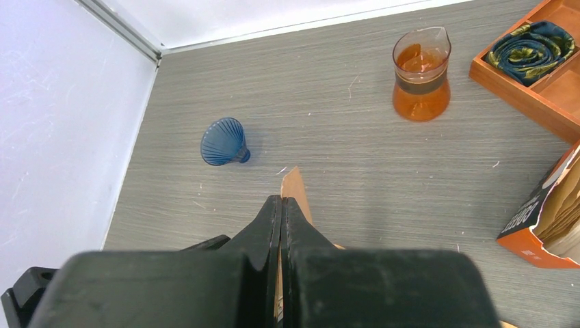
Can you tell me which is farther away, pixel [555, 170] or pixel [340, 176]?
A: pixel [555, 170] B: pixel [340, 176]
B
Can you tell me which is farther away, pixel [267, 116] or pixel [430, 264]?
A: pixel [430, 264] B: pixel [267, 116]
B
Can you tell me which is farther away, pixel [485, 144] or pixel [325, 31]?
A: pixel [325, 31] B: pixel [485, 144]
A
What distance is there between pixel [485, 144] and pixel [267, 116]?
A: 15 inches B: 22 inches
A
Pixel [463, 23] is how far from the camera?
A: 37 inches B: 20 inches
B
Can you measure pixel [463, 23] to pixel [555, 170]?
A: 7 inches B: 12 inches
B
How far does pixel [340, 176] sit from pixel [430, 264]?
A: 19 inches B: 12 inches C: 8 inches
A
